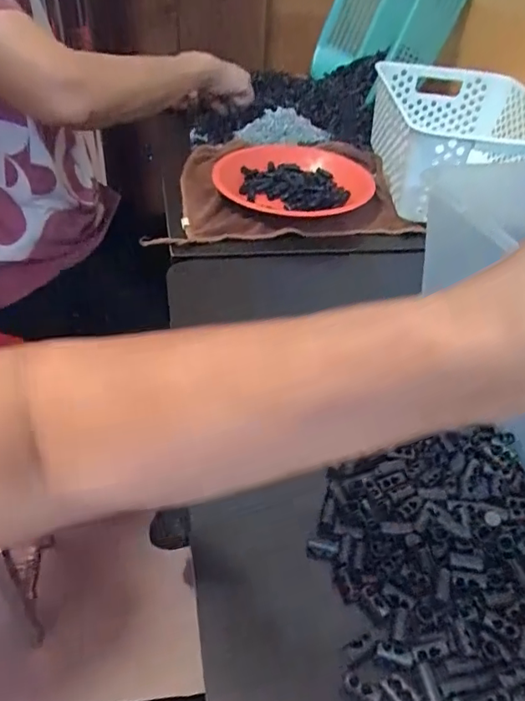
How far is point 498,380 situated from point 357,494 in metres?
0.180

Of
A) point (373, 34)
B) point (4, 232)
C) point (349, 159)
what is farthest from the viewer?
point (373, 34)

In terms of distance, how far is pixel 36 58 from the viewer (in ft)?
1.952

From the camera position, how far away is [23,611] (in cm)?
96.0

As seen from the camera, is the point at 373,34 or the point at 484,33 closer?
the point at 484,33

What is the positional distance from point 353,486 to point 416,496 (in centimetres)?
3.9

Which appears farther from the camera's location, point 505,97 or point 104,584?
point 104,584

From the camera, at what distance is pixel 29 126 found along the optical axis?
74.9 cm

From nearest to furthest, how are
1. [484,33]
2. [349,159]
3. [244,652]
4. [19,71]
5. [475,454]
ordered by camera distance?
[244,652]
[475,454]
[19,71]
[349,159]
[484,33]

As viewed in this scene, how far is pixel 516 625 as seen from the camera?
0.281 metres

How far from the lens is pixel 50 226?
893mm

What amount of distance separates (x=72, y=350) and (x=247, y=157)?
533mm

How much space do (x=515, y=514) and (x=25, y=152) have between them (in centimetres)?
80.4

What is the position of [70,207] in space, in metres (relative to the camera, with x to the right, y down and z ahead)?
(-0.310, -0.230, 0.882)

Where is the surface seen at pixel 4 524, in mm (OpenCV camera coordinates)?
(-124, 83, 262)

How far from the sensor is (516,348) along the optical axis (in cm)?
16.9

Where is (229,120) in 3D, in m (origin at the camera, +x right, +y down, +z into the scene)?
(-0.059, -0.410, 0.976)

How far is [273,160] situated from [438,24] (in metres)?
0.501

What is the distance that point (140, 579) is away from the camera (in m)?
0.994

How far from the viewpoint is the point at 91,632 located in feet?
3.180

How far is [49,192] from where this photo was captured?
0.859 meters

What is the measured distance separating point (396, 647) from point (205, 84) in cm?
79.4

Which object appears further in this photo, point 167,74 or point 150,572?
point 150,572
